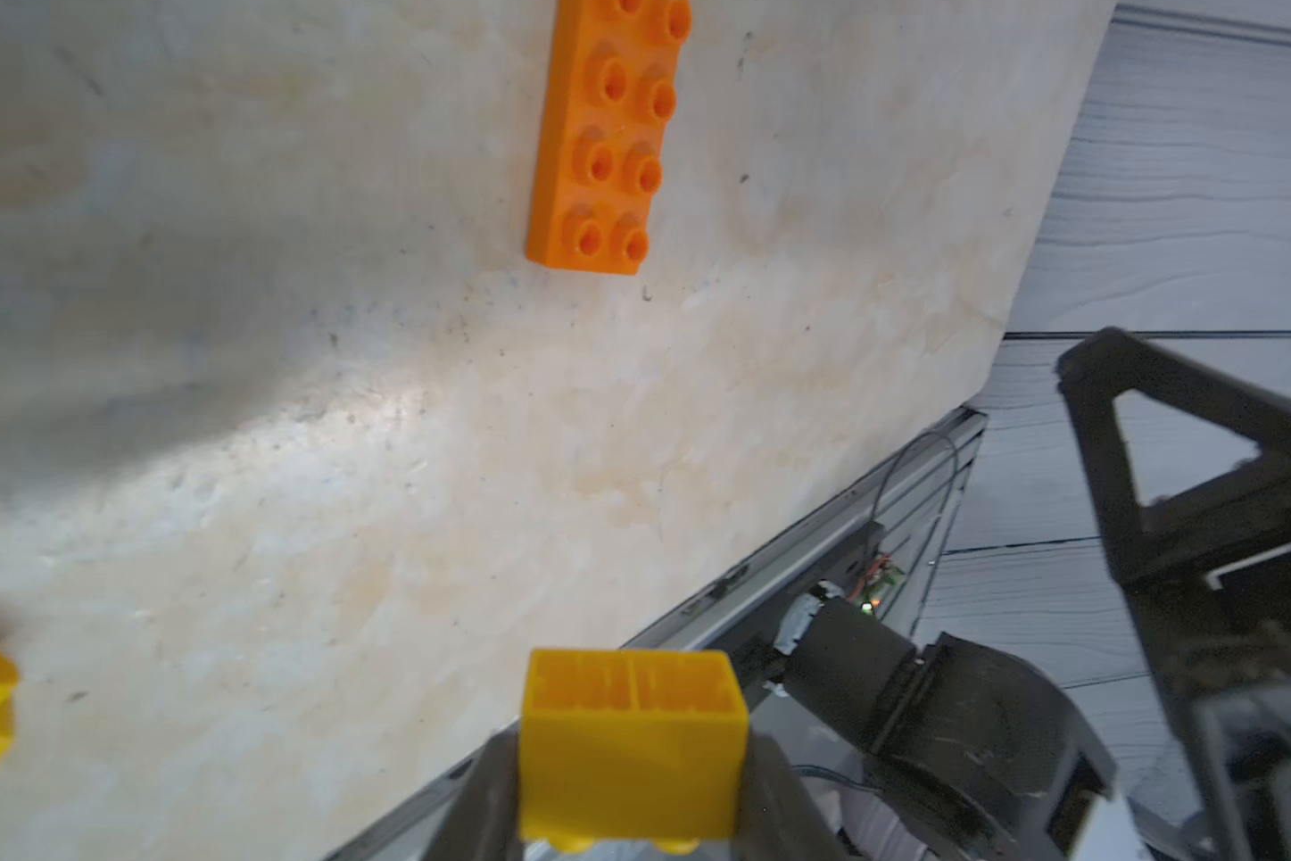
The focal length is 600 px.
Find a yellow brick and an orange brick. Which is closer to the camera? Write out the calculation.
Yellow brick: pixel (631, 719), depth ≈ 8.0 cm
Orange brick: pixel (624, 16), depth ≈ 12.6 cm
Depths: 8.0 < 12.6
Closer: yellow brick
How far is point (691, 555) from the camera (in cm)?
26.1
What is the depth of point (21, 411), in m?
0.093
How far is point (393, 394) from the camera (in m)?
0.136
